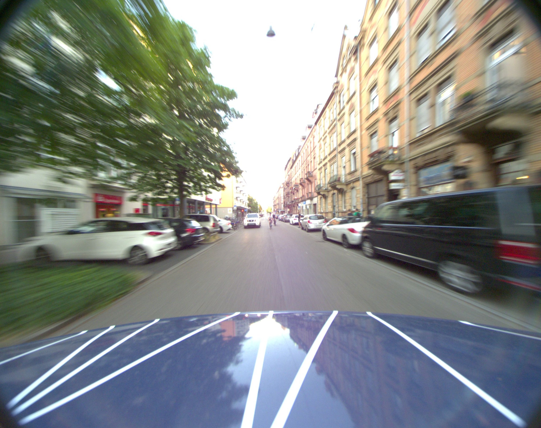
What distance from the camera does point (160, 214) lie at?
2046 cm

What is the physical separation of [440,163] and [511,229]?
8204mm

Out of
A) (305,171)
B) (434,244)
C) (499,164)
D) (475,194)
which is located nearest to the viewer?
(434,244)

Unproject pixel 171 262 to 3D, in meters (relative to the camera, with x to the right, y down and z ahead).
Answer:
(-3.67, 1.68, 6.95)

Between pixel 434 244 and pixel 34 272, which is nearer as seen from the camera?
pixel 434 244

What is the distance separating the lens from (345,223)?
30.9 ft

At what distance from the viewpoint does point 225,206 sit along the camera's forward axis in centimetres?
4769

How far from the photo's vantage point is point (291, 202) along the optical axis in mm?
53784

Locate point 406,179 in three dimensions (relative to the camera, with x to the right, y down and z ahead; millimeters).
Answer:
(7890, -2128, 11098)

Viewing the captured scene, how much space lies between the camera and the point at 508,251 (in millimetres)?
2784

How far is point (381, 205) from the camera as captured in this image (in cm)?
1396

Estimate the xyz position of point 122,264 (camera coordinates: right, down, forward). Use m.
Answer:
(-5.05, 1.65, 6.44)

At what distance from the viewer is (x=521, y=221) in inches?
110

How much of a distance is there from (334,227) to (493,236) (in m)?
7.45

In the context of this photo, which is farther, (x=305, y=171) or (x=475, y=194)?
(x=305, y=171)

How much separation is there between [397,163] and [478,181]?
4.36 m

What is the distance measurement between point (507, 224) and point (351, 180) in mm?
16131

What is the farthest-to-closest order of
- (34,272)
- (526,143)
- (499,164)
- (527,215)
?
(499,164), (526,143), (34,272), (527,215)

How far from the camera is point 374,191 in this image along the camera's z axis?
582 inches

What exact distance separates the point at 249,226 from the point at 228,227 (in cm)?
569

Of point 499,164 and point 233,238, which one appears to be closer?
point 499,164

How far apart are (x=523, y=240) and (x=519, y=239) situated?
0.03 m

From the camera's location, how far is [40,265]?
5.46m
